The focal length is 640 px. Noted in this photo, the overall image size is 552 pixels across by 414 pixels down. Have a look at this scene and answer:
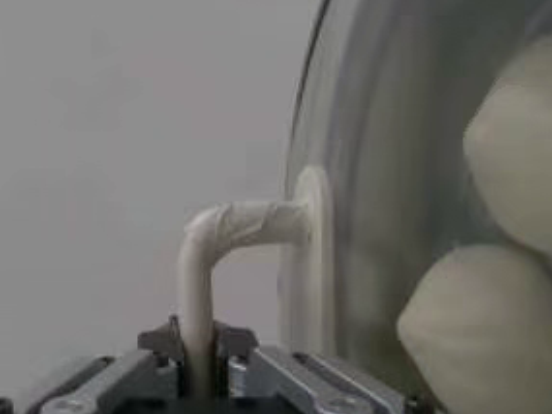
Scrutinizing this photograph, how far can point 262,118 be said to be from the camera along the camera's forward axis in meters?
0.591

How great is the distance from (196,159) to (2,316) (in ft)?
0.716

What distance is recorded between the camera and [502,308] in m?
0.262

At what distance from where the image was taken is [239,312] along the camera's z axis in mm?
568

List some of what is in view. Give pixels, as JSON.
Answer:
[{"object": "round clear glass lid", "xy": [386, 62]}]

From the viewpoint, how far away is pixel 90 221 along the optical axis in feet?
1.784

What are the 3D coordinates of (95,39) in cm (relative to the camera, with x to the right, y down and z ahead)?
(-16.5, -15.4, 56.2)

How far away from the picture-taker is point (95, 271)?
53.9cm

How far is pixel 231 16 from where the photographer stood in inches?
23.12

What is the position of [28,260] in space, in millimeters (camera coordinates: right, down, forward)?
(-215, 47, 527)

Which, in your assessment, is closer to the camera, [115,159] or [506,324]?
[506,324]

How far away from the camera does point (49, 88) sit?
0.548m

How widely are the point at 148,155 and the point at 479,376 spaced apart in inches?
14.74

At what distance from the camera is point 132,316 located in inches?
21.36

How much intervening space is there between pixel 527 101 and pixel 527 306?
0.085 m

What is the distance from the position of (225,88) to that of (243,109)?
25mm
